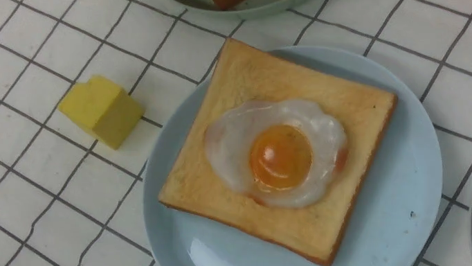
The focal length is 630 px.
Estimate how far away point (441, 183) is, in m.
0.357
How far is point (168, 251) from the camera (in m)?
0.406
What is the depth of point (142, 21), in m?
0.501
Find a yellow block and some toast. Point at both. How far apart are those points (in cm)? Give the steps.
Yellow block: pixel (97, 104), depth ≈ 43.4 cm
Toast: pixel (255, 75), depth ≈ 40.9 cm
Offset in the image plane ≈ 11.0 cm
Depth offset = 43.4 - 40.9 = 2.5 cm
Total distance = √(offset in the image plane² + depth offset²) = √(11.0² + 2.5²) = 11.3 cm
